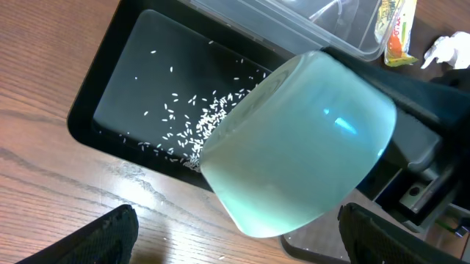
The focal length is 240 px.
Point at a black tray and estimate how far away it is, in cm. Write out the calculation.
Location: (106, 116)
Endpoints: (141, 165), (208, 18)
Span in pixels = sqrt((208 - 141)^2 + (165 - 18)^2) = 162 px
True span ≈ 20.5 cm
Depth = focal length * true span / span in pixels = 240 * 20.5 / 162 = 30.4 cm
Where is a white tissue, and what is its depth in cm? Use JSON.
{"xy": [449, 50], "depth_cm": 38.0}
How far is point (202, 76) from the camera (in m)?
0.314
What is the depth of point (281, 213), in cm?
10.6
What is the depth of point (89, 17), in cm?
28.2
